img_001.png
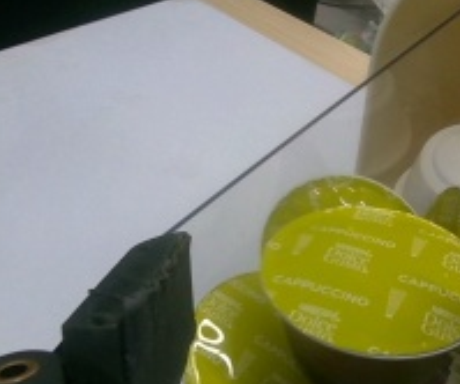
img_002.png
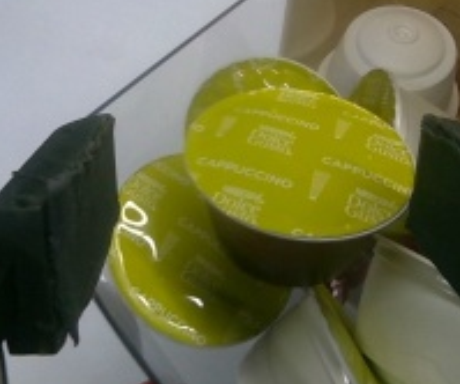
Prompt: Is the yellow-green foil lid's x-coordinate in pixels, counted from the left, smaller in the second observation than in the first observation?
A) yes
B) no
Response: A

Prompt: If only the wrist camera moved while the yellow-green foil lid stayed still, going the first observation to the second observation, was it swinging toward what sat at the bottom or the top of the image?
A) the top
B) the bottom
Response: B

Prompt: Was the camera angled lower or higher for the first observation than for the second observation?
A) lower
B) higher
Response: B

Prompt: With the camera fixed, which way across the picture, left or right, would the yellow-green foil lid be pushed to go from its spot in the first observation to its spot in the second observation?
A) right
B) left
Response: B

